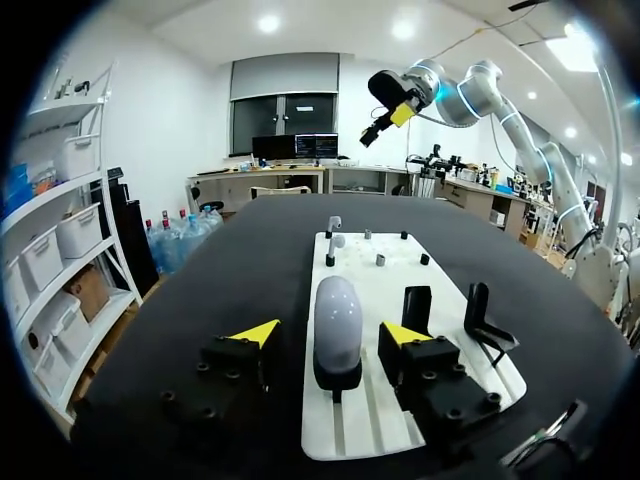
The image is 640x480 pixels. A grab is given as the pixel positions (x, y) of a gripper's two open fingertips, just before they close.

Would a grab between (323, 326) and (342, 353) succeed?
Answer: No

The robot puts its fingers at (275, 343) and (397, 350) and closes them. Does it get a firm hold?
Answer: Yes

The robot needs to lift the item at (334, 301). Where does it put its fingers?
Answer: [[295, 341], [377, 344]]

